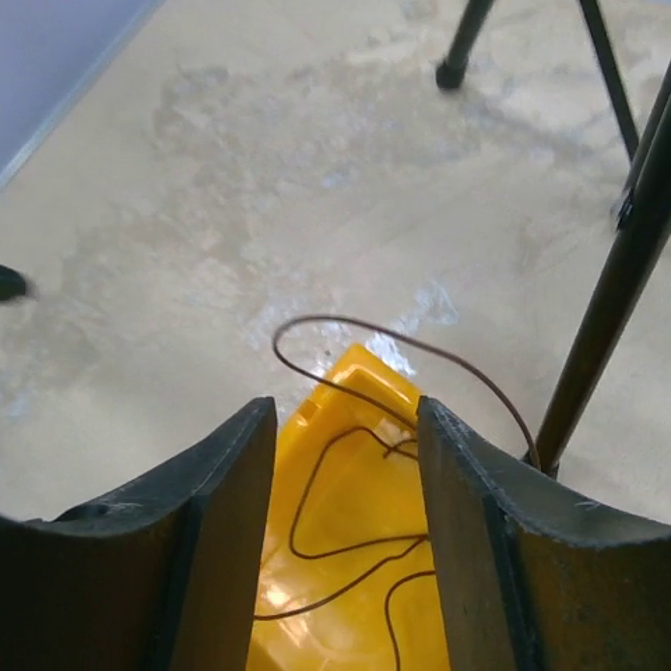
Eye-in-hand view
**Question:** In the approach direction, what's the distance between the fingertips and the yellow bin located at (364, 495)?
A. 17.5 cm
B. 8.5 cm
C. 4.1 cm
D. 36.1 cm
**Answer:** C

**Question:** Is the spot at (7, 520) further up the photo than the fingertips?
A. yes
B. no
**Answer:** B

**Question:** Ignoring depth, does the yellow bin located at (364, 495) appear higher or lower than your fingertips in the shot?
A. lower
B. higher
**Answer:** A

